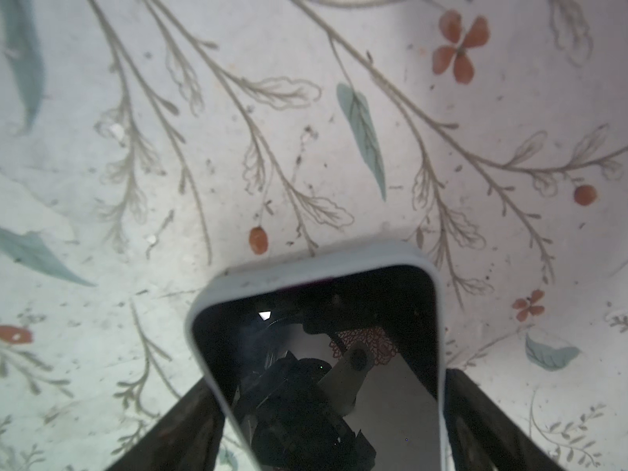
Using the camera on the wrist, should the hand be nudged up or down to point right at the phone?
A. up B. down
A. up

